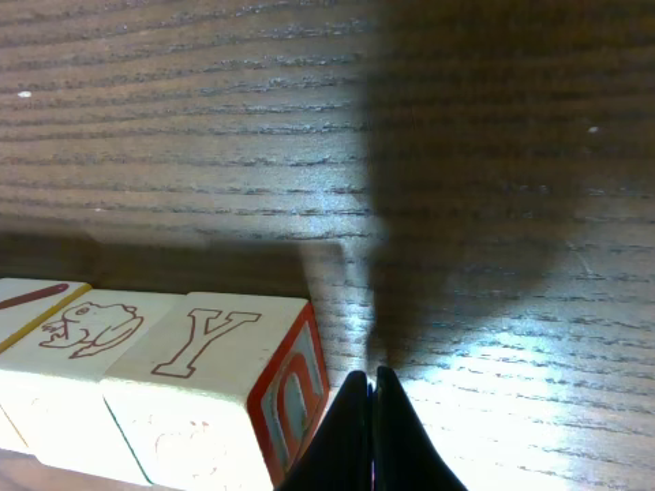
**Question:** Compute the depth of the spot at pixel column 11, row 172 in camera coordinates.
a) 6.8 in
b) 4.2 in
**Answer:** b) 4.2 in

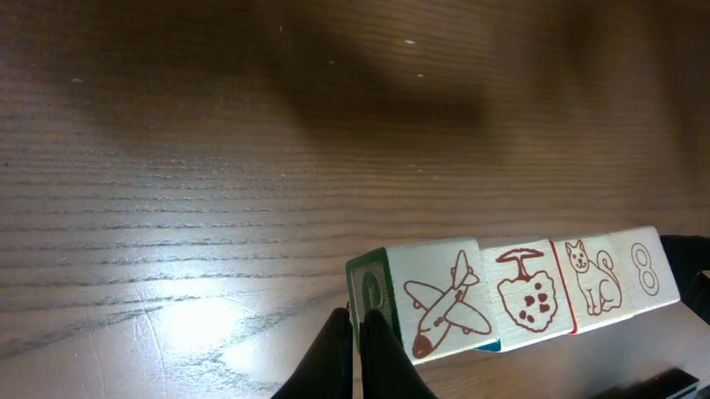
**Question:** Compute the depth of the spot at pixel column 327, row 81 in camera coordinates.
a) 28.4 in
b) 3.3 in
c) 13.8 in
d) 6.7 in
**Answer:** d) 6.7 in

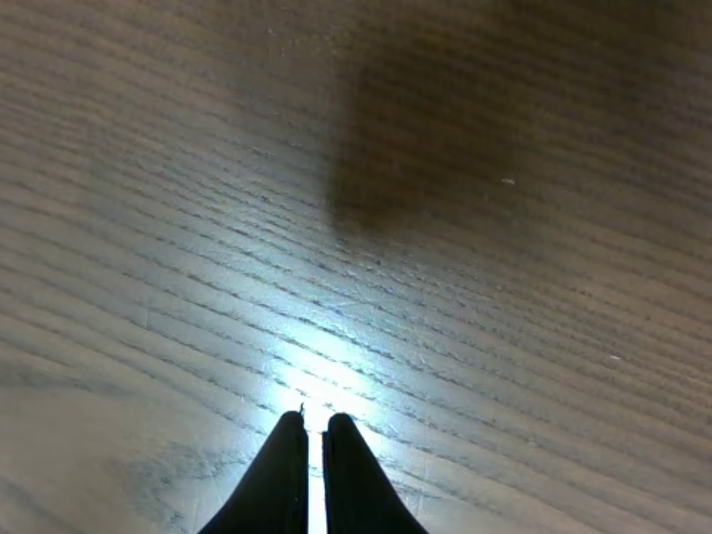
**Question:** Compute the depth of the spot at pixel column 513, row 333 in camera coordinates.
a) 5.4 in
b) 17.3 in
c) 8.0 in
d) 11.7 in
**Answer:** a) 5.4 in

